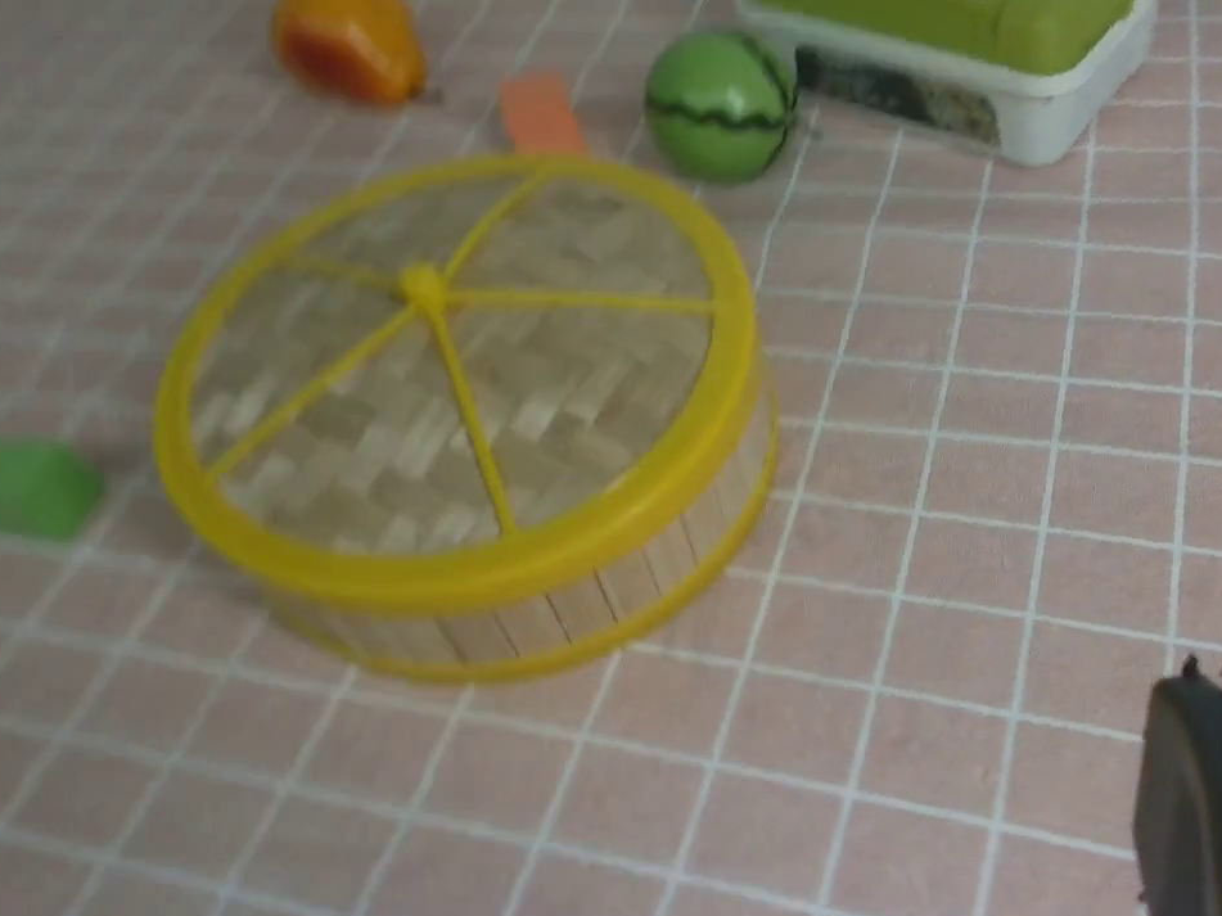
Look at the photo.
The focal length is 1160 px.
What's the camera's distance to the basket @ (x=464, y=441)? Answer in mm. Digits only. 397
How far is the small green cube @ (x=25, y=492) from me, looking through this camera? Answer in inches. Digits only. 19.6
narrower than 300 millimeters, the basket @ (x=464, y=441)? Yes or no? yes
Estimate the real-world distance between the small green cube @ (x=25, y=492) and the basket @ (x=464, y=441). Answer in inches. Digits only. 9.3
